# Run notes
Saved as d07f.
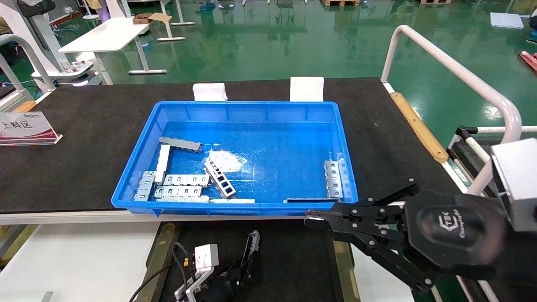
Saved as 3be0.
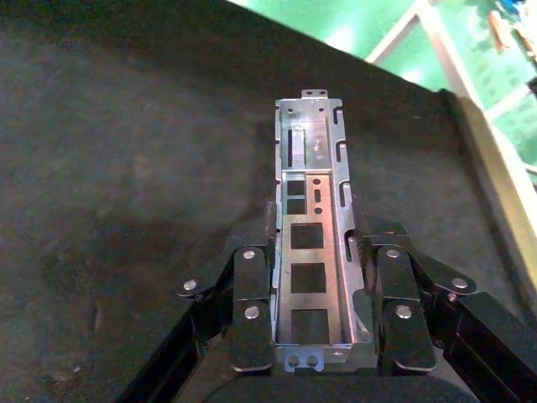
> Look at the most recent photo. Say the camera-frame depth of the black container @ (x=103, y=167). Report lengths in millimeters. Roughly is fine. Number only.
191
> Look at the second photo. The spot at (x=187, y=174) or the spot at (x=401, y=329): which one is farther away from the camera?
spot at (x=187, y=174)
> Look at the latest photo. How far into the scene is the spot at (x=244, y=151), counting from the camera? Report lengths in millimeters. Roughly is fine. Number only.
237
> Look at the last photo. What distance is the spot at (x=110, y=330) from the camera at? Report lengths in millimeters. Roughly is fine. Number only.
160
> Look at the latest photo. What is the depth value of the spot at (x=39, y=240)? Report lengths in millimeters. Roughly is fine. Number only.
163
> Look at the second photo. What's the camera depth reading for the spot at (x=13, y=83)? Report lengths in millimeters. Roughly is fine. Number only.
192
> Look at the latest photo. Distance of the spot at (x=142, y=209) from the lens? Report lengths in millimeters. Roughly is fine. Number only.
189
